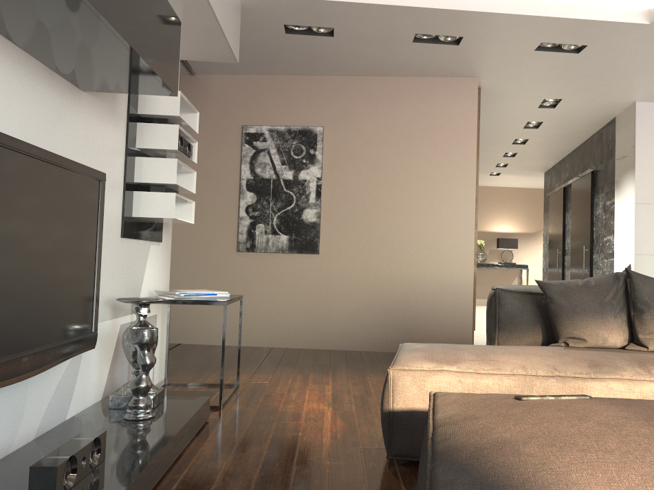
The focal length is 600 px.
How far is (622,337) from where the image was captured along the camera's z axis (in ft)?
8.74

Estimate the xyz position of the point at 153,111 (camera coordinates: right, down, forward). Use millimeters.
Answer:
(-901, -701, 3282)

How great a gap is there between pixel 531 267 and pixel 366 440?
34.6 ft

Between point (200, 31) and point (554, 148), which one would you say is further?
point (554, 148)

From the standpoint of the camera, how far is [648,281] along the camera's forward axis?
2.67 metres

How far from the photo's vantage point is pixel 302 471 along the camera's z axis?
2.30 meters

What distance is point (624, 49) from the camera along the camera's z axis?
4.42 metres

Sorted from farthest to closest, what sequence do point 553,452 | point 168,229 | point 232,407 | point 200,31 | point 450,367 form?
point 168,229 > point 200,31 > point 232,407 > point 450,367 > point 553,452

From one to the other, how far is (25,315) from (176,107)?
164cm

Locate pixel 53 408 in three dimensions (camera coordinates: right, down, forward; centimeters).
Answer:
(-105, 63, 248)

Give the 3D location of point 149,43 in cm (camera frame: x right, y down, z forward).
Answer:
(-62, -71, 221)

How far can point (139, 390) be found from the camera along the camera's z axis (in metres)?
2.61

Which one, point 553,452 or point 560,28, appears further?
point 560,28

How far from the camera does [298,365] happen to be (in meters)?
4.61

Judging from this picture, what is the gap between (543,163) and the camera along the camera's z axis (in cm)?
944

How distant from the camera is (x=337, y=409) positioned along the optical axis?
3244mm

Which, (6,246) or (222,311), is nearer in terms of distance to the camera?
(6,246)

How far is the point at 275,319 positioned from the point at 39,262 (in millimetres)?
3652

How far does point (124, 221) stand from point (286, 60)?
8.57 ft

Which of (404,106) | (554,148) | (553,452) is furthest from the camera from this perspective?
(554,148)

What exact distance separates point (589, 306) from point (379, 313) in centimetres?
283

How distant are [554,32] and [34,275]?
3.76 metres

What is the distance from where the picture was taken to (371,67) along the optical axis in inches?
207
